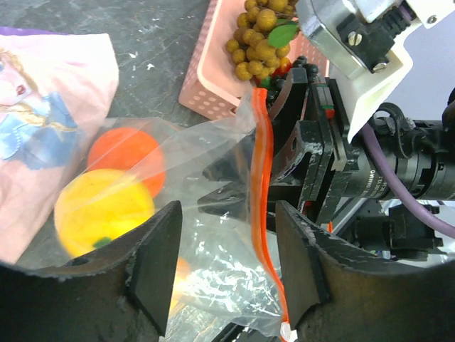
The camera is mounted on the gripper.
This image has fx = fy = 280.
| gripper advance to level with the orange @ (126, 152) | 10.8 cm |
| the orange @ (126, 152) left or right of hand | Left |
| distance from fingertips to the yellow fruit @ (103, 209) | 11.9 cm |
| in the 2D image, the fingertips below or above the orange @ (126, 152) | Below |
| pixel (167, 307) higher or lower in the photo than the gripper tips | Lower |
